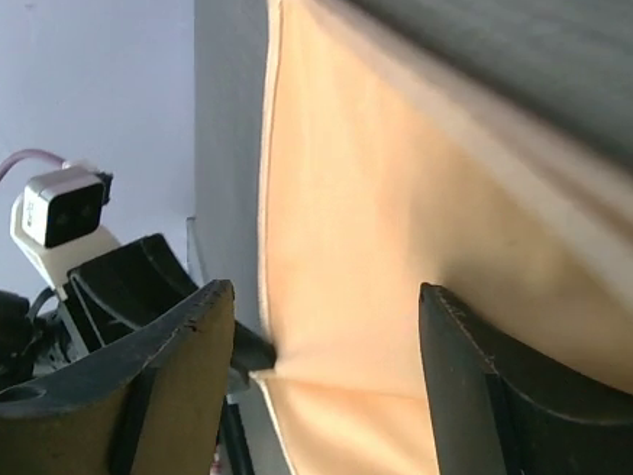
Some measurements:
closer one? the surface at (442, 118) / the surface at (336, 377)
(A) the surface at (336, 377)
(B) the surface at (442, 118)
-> B
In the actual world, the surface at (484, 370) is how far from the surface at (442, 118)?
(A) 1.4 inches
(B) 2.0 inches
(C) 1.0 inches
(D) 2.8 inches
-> D
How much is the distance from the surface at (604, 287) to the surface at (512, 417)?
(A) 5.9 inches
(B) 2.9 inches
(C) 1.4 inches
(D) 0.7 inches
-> C
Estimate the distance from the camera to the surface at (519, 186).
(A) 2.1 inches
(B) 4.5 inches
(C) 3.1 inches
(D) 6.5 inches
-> B
